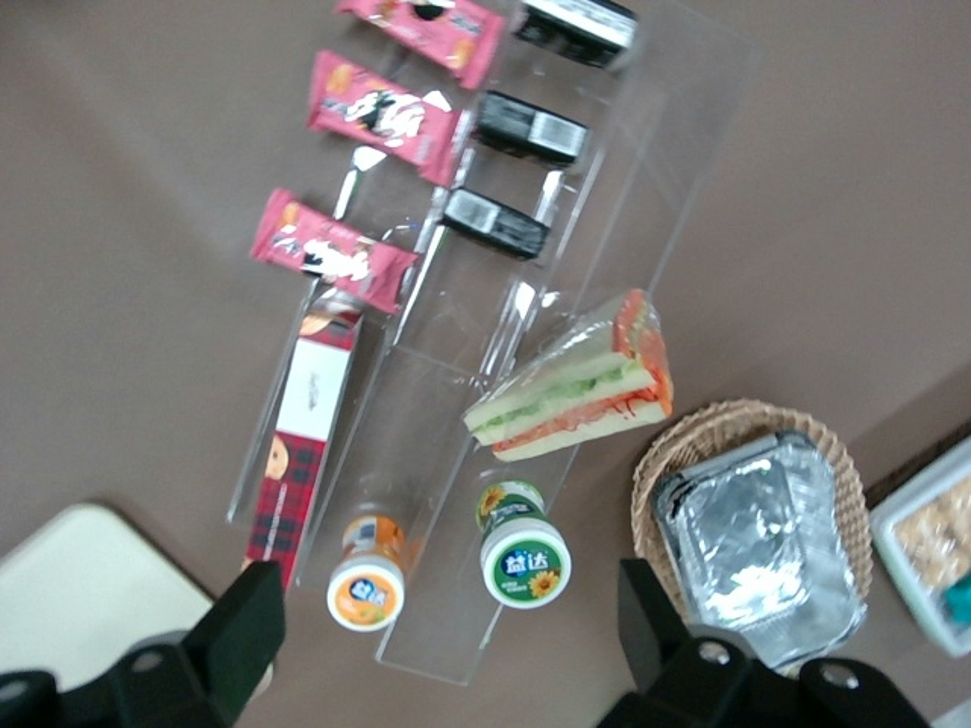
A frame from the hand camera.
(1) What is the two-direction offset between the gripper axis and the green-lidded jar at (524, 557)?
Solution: Move the gripper 2.8 cm right and 9.0 cm down.
